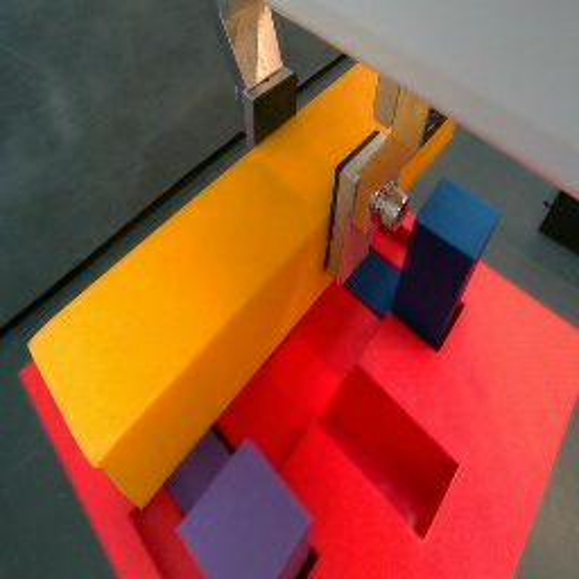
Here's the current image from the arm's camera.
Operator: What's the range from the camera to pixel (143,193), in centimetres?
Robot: around 33.0 centimetres
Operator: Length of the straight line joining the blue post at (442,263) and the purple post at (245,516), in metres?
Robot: around 0.121 metres
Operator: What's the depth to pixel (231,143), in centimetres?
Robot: around 38.1 centimetres
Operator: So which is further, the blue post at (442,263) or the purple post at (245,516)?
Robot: the blue post
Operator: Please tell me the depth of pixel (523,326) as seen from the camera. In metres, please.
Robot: around 0.202 metres
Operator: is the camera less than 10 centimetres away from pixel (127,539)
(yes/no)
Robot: no
